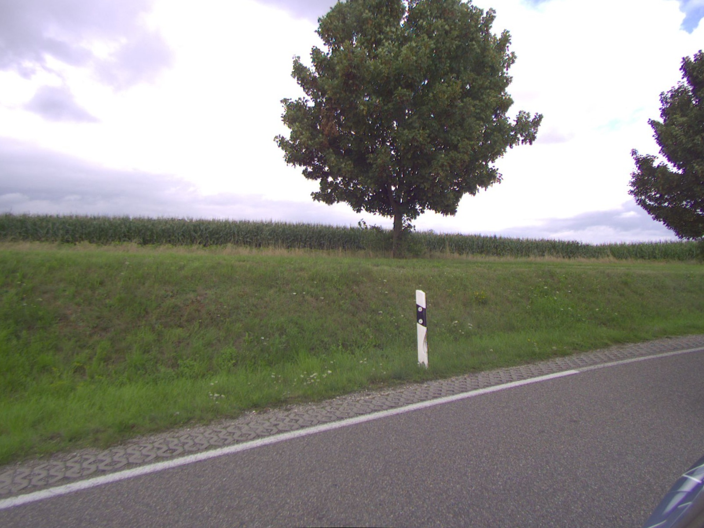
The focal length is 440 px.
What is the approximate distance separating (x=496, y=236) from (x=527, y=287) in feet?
74.5

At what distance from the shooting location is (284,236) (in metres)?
26.3

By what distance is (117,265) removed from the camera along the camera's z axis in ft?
23.5

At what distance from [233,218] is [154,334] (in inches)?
933

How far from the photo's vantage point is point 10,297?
5.86 metres

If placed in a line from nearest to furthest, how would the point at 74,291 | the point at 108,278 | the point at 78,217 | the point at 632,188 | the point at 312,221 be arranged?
the point at 74,291
the point at 108,278
the point at 78,217
the point at 632,188
the point at 312,221

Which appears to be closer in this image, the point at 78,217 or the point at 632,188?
the point at 78,217

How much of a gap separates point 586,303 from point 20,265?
11349 mm

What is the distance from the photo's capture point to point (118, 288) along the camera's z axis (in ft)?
21.7

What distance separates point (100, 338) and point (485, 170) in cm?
1409

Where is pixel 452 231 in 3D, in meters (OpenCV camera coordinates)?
(8.09, -2.53, 35.19)

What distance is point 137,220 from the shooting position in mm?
25262

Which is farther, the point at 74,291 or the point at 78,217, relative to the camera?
the point at 78,217

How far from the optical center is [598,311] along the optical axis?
34.1ft

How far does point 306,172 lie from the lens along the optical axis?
18.4m

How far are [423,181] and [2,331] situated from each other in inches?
504

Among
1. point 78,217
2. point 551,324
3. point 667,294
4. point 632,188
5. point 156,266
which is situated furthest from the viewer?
point 632,188

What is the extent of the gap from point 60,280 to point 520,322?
8252mm

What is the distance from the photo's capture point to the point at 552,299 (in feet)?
33.5

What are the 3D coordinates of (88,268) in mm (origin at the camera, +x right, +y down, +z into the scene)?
(-4218, 67, 6928)

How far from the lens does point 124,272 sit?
7029 millimetres

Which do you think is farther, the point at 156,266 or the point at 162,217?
the point at 162,217

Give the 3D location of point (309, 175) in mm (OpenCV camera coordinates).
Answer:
(-1784, -3608, 18372)
